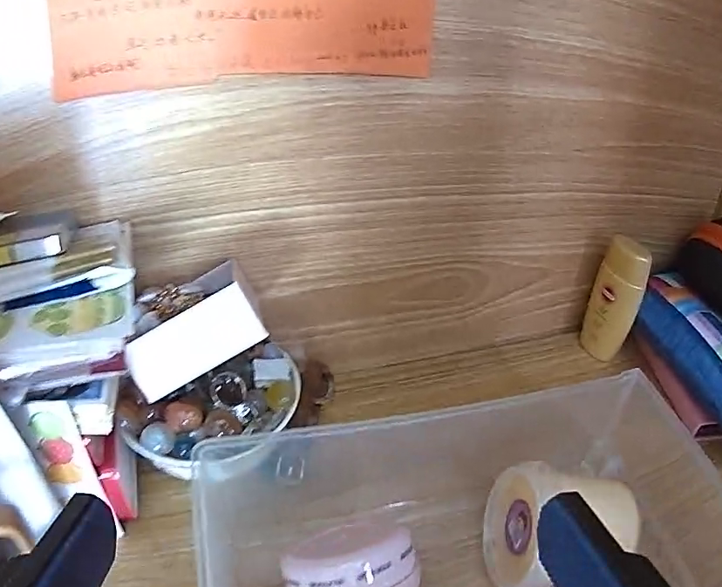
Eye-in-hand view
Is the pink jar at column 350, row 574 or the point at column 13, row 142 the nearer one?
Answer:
the pink jar at column 350, row 574
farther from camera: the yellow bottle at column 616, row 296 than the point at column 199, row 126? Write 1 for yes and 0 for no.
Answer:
1
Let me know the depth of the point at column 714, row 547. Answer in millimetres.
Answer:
216 mm
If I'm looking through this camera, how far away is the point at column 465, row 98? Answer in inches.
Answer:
12.3 in
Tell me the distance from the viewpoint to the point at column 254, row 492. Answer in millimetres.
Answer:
270 mm
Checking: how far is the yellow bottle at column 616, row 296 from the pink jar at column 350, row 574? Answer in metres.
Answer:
0.302 m
